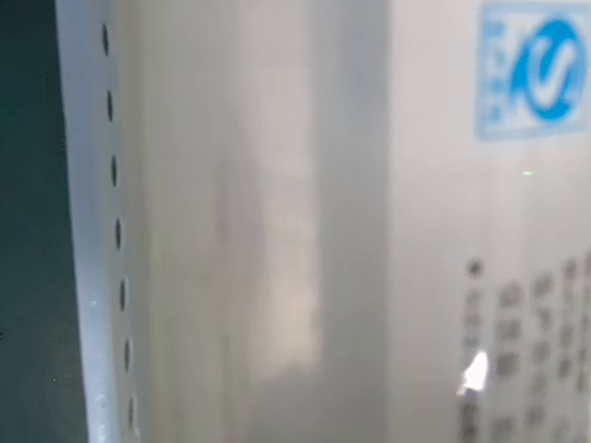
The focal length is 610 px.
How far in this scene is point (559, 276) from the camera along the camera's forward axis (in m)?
0.058

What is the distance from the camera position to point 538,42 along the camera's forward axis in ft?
0.169

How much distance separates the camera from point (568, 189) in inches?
2.23

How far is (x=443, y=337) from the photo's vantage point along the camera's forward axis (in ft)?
0.184

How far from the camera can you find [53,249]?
0.742 feet

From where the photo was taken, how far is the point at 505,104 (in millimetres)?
52

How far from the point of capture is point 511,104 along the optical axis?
5.2 cm

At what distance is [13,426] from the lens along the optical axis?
0.238m

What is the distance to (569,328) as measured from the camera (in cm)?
6.1
